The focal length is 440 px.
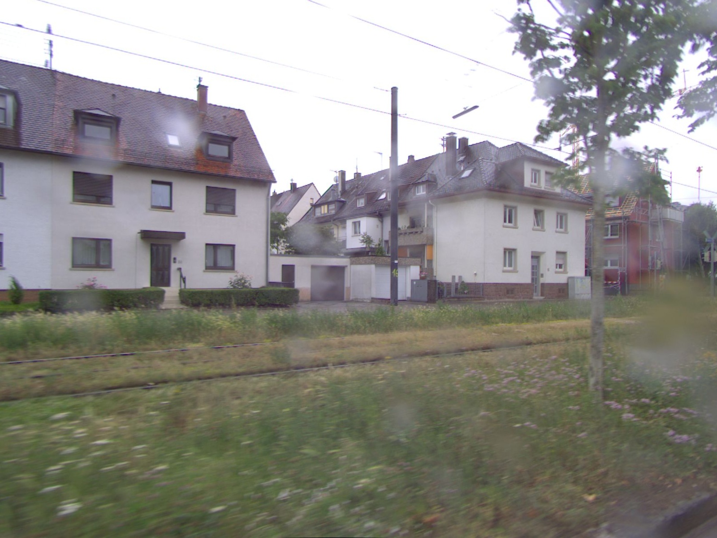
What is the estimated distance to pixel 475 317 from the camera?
14832 millimetres

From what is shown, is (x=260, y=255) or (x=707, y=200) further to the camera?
(x=707, y=200)

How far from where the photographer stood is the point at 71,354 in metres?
7.88

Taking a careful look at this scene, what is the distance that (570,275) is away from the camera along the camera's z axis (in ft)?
107

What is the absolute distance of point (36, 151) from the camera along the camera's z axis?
17870 millimetres

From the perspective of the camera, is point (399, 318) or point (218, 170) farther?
point (218, 170)

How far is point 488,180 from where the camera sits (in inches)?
1119

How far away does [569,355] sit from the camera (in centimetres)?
582

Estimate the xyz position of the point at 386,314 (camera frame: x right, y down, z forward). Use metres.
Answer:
(0.85, 1.38, 13.84)

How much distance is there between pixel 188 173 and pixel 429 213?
59.9 feet

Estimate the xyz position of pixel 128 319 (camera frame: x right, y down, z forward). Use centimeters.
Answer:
(-534, 113, 999)

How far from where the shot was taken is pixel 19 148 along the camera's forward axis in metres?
17.5

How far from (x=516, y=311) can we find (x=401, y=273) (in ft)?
39.0

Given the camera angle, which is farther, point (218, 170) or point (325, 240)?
point (325, 240)

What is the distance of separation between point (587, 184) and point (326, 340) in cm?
676

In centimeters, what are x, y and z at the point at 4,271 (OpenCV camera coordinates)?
(-1446, 11, 1733)

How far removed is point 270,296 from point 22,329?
12.2 m

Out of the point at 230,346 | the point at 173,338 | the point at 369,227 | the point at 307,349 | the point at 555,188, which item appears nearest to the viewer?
the point at 307,349

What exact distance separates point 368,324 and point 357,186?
33988mm

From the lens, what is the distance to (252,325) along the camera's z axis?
35.7 feet

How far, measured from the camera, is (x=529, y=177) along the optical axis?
31444mm

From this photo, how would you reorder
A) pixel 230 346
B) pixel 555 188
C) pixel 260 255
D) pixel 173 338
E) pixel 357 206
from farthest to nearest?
1. pixel 357 206
2. pixel 555 188
3. pixel 260 255
4. pixel 173 338
5. pixel 230 346

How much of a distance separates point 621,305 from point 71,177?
2494 centimetres
